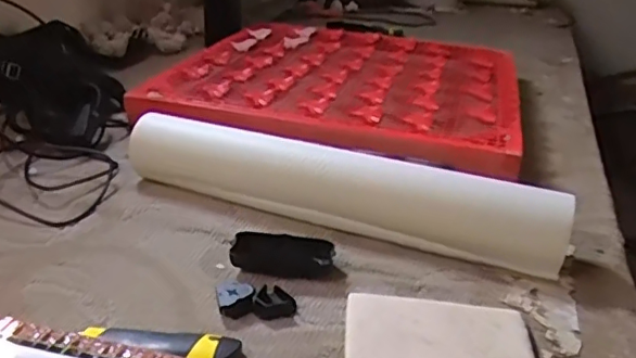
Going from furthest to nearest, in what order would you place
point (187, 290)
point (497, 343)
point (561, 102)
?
point (561, 102)
point (187, 290)
point (497, 343)

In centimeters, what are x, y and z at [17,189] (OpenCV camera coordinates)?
(-37.2, 1.3, 76.7)

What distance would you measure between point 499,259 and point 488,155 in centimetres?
21.3

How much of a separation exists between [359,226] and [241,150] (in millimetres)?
172

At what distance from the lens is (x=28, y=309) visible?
590 millimetres

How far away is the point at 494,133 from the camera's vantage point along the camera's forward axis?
87.8 centimetres

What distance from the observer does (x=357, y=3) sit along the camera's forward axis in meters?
1.820

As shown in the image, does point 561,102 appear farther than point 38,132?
Yes

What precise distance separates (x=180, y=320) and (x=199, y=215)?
7.15 inches

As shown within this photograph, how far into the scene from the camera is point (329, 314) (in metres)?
0.608

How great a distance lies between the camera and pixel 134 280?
0.638 meters

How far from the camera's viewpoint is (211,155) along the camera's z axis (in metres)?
0.763

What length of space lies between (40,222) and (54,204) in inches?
1.47

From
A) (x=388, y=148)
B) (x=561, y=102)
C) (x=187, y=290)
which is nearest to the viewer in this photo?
(x=187, y=290)

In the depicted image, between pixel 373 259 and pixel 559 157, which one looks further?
pixel 559 157

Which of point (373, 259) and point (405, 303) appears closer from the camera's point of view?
point (405, 303)

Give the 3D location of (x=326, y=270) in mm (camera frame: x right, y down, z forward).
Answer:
(9, 97, 653)

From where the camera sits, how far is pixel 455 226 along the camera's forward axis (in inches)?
27.32

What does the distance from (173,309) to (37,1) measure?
1390mm

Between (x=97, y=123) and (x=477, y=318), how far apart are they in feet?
1.954

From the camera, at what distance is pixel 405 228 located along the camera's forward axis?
2.330 feet

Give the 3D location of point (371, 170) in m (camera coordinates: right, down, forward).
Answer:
(0.063, -0.010, 0.726)

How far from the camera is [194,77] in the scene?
1.027 m
